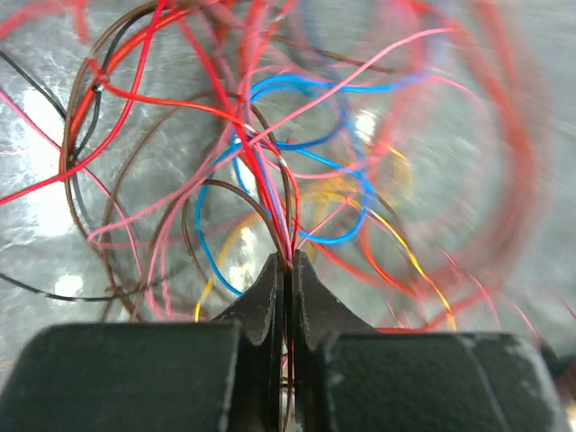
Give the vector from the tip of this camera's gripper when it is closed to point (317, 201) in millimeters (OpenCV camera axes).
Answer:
(14, -27, 37)

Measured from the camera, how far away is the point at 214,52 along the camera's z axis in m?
0.147

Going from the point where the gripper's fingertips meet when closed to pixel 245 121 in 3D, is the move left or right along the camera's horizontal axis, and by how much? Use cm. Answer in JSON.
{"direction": "left", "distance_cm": 2.0}

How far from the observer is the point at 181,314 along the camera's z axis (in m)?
0.174

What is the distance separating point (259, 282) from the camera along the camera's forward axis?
0.108m

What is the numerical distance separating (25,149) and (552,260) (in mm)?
357

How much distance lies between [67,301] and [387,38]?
195 mm

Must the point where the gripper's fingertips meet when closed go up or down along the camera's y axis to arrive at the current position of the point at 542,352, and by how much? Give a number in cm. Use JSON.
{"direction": "down", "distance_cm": 10.6}

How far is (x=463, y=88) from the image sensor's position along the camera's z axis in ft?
0.669

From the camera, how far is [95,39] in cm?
13.0

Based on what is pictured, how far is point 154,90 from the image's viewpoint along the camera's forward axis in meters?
0.142

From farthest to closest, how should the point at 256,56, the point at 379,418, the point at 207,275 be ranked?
the point at 207,275
the point at 256,56
the point at 379,418

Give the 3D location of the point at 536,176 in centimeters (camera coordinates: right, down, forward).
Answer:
(17.5, -2.9, 25.1)

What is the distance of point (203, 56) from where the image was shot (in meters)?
0.145

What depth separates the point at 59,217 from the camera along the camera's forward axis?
142mm

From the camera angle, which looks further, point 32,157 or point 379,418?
point 32,157

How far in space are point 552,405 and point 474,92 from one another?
0.218 meters

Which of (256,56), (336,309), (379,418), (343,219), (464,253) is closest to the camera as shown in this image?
(379,418)

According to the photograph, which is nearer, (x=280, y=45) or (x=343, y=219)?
(x=280, y=45)

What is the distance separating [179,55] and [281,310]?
112mm

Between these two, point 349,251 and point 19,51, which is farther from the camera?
point 349,251

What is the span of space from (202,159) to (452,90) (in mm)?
147

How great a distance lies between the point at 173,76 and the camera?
0.143 m

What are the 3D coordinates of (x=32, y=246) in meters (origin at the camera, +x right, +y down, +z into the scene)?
(-0.106, 0.012, 0.141)

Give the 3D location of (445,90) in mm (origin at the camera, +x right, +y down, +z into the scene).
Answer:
(87, -72, 199)

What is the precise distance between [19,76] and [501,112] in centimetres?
24.9

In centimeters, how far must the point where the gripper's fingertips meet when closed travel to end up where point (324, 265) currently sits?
5.4
